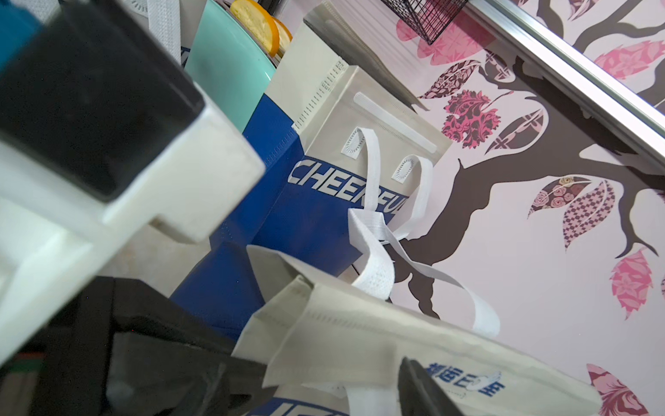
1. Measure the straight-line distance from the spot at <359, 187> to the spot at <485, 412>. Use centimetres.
approx. 22.3cm
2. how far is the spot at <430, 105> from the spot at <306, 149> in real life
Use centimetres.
approx. 31.9cm
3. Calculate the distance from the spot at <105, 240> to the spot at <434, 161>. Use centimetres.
approx. 36.4cm
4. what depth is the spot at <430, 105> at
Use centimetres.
approx. 51.2cm
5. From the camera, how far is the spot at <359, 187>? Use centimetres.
approx. 34.1cm
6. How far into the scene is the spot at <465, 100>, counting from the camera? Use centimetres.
approx. 48.2cm
